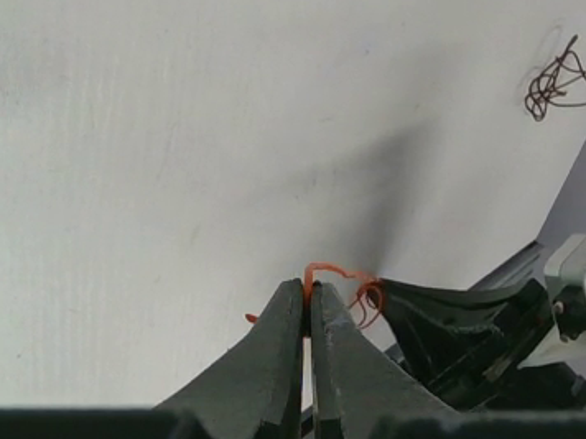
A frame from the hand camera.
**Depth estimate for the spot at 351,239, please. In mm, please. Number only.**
401

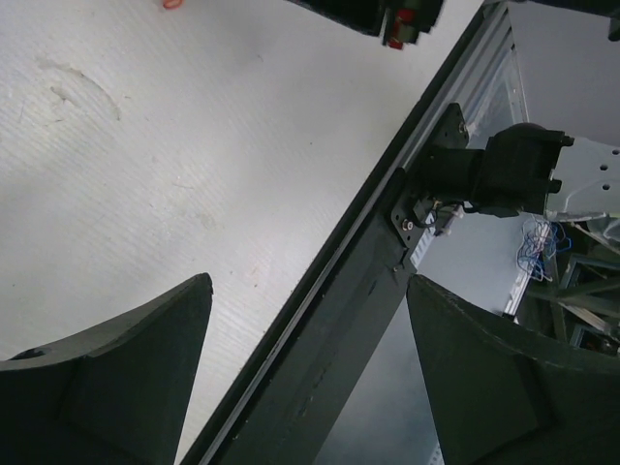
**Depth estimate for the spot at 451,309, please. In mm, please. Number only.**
104

